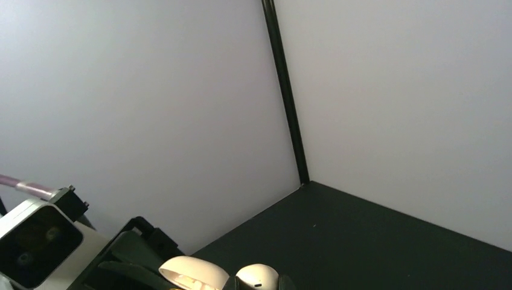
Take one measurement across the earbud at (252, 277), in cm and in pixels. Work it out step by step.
Physical size ~ 1.6 cm
Edge pixels: (238, 277), (278, 277)
Size in pixels = 278 - 238 = 40 px
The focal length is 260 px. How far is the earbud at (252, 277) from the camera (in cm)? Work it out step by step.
Depth = focal length * physical size / size in pixels = 260 * 1.6 / 40 = 10.4 cm
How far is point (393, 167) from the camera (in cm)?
70.0
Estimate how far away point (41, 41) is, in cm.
57.2
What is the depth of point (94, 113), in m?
0.646
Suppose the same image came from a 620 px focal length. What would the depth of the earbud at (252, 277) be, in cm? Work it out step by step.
Depth = focal length * physical size / size in pixels = 620 * 1.6 / 40 = 24.8 cm
